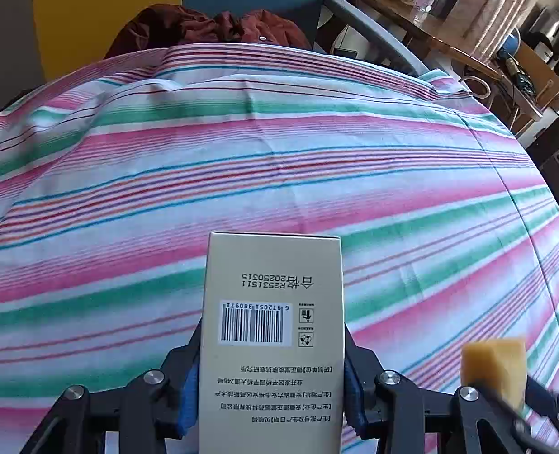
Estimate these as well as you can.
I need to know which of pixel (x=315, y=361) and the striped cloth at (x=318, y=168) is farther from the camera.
The striped cloth at (x=318, y=168).
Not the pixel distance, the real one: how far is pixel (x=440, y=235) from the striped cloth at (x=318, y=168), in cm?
12.3 centimeters.
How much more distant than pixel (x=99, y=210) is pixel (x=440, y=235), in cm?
5.9 centimeters.
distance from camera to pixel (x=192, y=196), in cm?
17.8 centimeters.
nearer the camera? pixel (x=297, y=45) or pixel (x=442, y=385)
Pixel (x=442, y=385).
